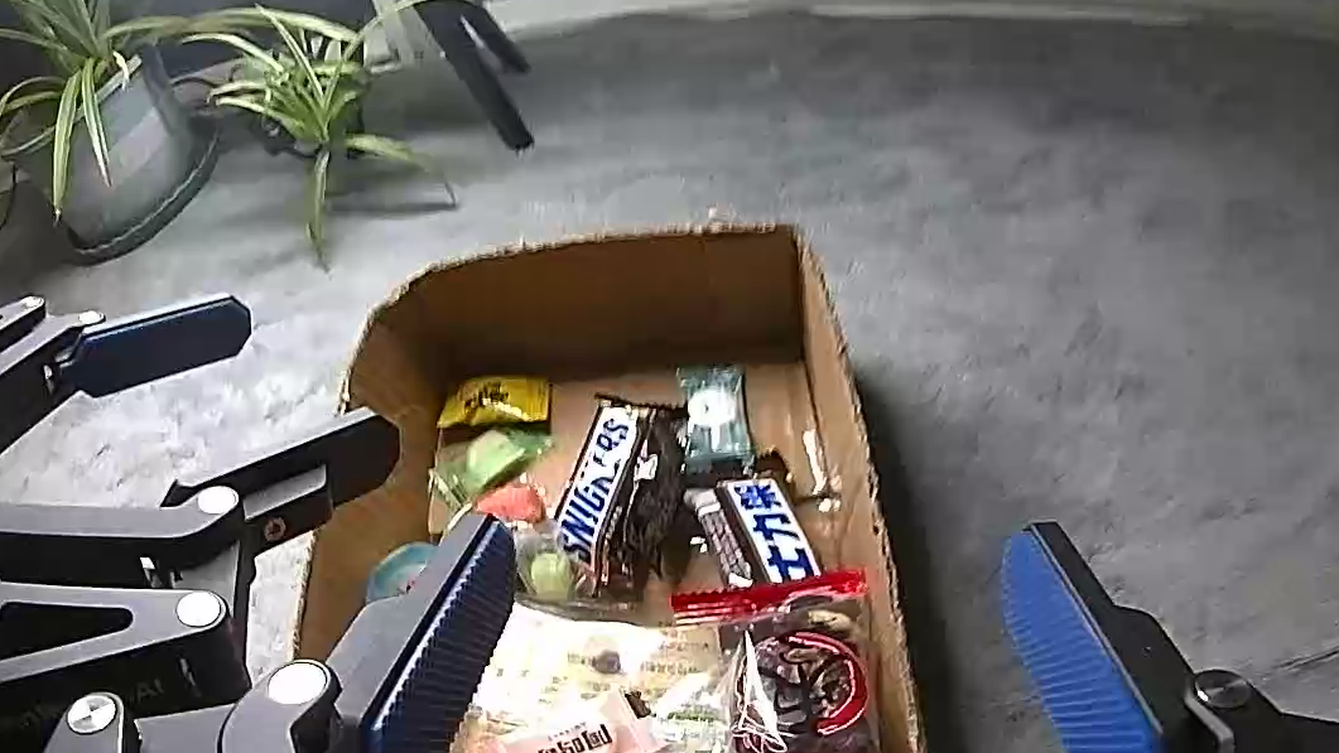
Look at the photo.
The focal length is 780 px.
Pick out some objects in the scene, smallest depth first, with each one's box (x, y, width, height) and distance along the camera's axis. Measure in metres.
blue white candy bar: [716, 478, 106, 105], 0.232 m
green wrapped candy: [525, 547, 52, 55], 0.242 m
blue white candy bar: [554, 401, 85, 168], 0.253 m
Snickers bar: [553, 399, 128, 198], 0.253 m
red snack package: [475, 479, 71, 44], 0.272 m
teal snack packet: [678, 366, 77, 115], 0.286 m
green wrapped candy: [432, 428, 120, 83], 0.287 m
yellow candy packet: [437, 375, 113, 54], 0.302 m
potted spider plant: [189, 10, 267, 256], 0.366 m

